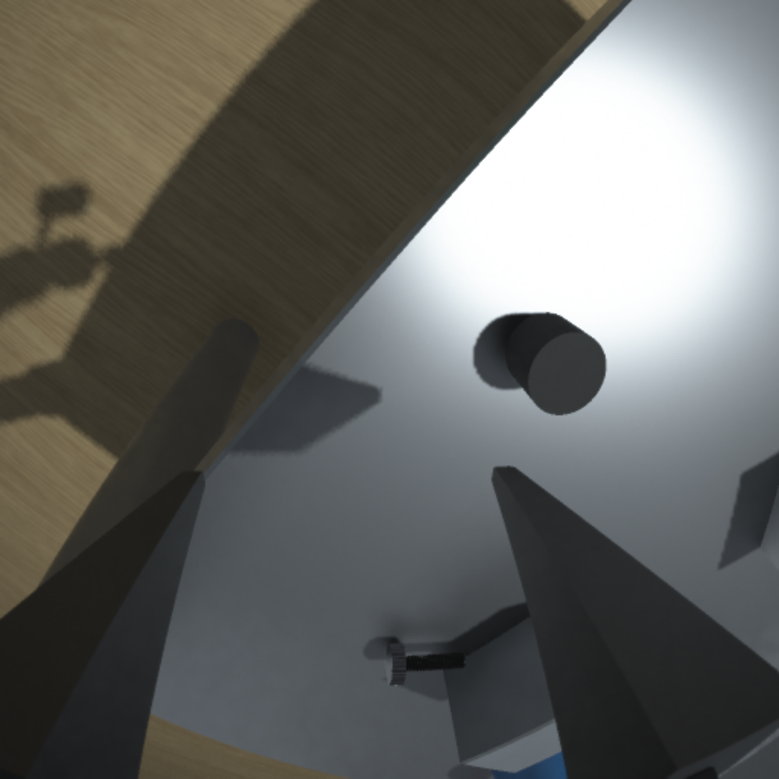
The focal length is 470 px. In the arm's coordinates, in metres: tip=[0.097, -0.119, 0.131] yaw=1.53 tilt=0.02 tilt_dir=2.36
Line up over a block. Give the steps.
Block: pixel (502, 703)
Spot straight below the gripper: (344, 390)
Error right in the image ≈ 0.079 m
Error up in the image ≈ -0.163 m
Image right, in the arm's axes = (cos(yaw), sin(yaw)) = (cos(1.53), sin(1.53)) = (0.041, 0.999)
Image up, in the arm's axes = (-sin(yaw), cos(yaw)) = (-0.999, 0.041)
Move = error right · image right + error up · image up = 0.079 · (0.041, 0.999) + (-0.163) · (-0.999, 0.041) = (0.166, 0.072) m
New position = tip + move = (0.097, -0.119) + (0.166, 0.072) = (0.263, -0.047) m
Distance to move = √(0.166² + 0.072²) = 0.181 m
Lined up already (within 0.02 m)? 0.181 ≥ 0.02, so no
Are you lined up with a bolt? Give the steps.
Bolt: pixel (423, 662)
Spot straight below the gripper: (344, 390)
Error right in the image ≈ 0.039 m
Error up in the image ≈ -0.156 m
Image right, in the arm's axes = (cos(yaw), sin(yaw)) = (cos(1.53), sin(1.53)) = (0.041, 0.999)
Image up, in the arm's axes = (-sin(yaw), cos(yaw)) = (-0.999, 0.041)
Move = error right · image right + error up · image up = 0.039 · (0.041, 0.999) + (-0.156) · (-0.999, 0.041) = (0.157, 0.033) m
New position = tip + move = (0.097, -0.119) + (0.157, 0.033) = (0.254, -0.086) m
Distance to move = √(0.157² + 0.033²) = 0.160 m
Lined up (within 0.02 m)? 0.160 ≥ 0.02, so no
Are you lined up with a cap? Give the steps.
Cap: pixel (556, 362)
Spot straight below the gripper: (344, 390)
Error right in the image ≈ 0.067 m
Error up in the image ≈ 0.019 m
Image right, in the arm's axes = (cos(yaw), sin(yaw)) = (cos(1.53), sin(1.53)) = (0.041, 0.999)
Image up, in the arm's axes = (-sin(yaw), cos(yaw)) = (-0.999, 0.041)
Move = error right · image right + error up · image up = 0.067 · (0.041, 0.999) + 0.019 · (-0.999, 0.041) = (-0.016, 0.068) m
New position = tip + move = (0.097, -0.119) + (-0.016, 0.068) = (0.081, -0.051) m
Distance to move = √((-0.016)² + 0.068²) = 0.070 m
Lined up (within 0.02 m)? 0.070 ≥ 0.02, so no
